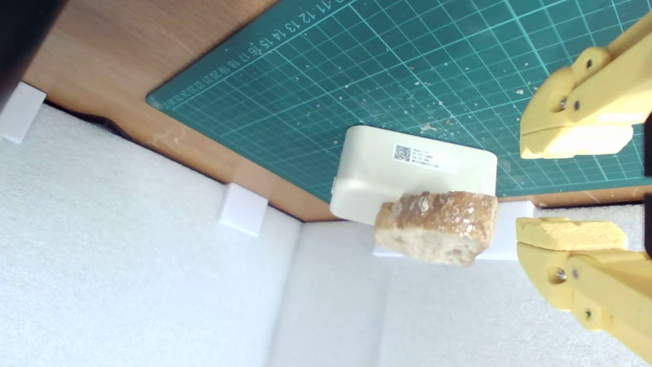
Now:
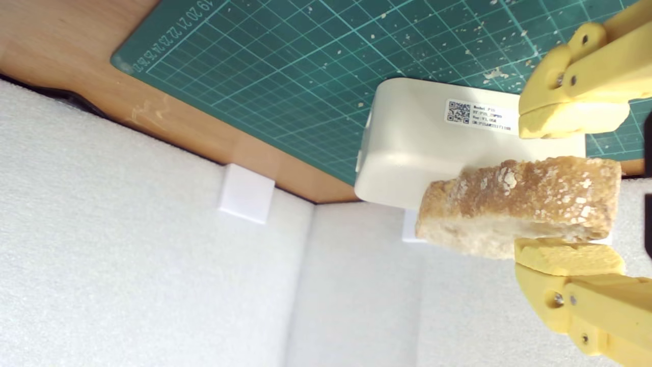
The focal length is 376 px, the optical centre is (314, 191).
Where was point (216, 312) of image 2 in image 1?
[211, 310]
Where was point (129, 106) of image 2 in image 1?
[152, 133]
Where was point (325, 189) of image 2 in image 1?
[311, 209]
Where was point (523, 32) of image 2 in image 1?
[440, 102]
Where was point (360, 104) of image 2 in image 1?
[335, 141]
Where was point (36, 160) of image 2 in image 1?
[72, 172]
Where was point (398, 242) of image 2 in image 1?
[369, 256]
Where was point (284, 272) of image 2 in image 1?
[272, 281]
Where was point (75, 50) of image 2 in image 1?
[117, 89]
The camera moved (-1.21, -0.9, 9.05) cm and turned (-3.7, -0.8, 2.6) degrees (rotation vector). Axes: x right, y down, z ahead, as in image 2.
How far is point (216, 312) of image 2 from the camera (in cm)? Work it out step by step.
In image 1: (211, 310)
Lens distortion: small
Without the rotation = (211, 310) rotated by (3.7, 0.8, -2.6) degrees = (223, 288)
Parallax in y = 288 - 312 = -24 px
Pixels from centre = 288 - 191 = 97 px
Depth = (focal length × move down - pixels from centre × move ahead) / parallax = (376 × (-0.9) - 97 × 9.05) / (-24) = (-338.4 - 877.85) / (-24) = -1216.25 / (-24) = 50.7 cm
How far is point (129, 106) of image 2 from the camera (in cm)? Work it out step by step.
In image 1: (152, 133)
Lens distortion: small
Without the rotation = (152, 133) rotated by (3.7, 0.8, -2.6) degrees = (153, 116)
Parallax in x = 153 - 129 = 24 px
Pixels from centre = 153 - 314 = -161 px
Depth = (focal length × move right - pixels from centre × move ahead) / parallax = (376 × (-1.21) - (-161) × 9.05) / 24 = (-454.96 - (-1457.05)) / 24 = 1002.09 / 24 = 41.8 cm
